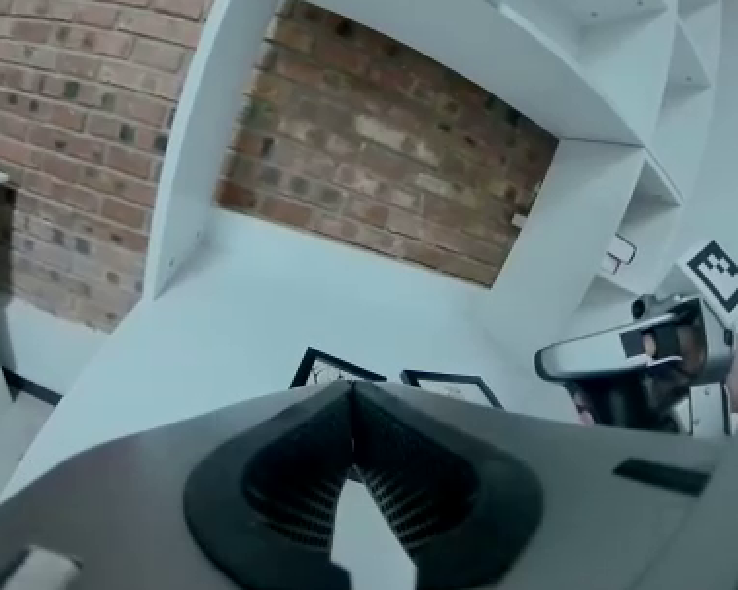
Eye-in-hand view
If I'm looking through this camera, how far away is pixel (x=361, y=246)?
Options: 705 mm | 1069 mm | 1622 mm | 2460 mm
705 mm
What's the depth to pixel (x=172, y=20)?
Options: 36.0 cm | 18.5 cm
36.0 cm
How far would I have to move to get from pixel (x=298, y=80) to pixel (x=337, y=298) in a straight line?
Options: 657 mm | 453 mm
453 mm
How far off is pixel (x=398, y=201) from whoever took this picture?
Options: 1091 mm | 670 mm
670 mm
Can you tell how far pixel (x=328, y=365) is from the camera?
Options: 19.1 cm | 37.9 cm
37.9 cm
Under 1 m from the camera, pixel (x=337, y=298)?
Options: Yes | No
Yes
